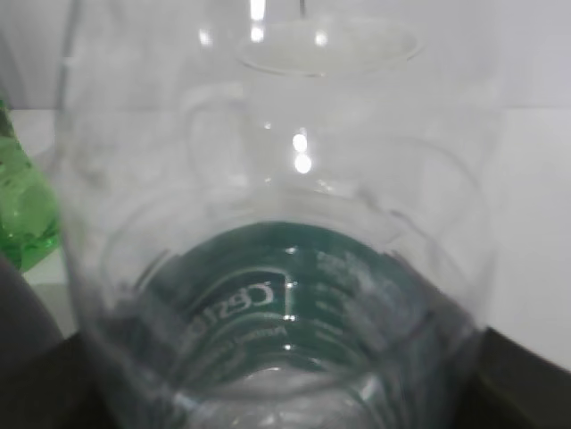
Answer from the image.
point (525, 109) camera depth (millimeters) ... 298
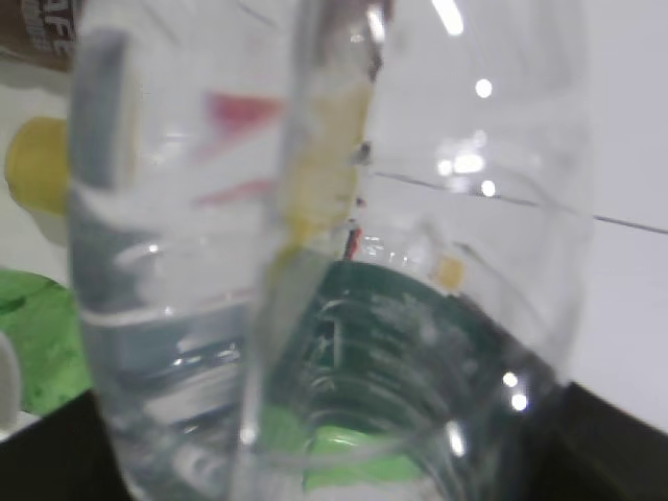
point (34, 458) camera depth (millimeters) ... 63
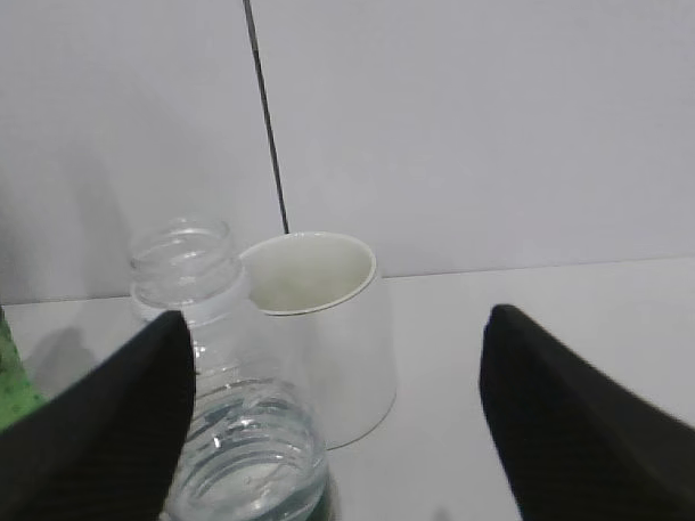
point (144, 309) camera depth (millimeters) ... 143
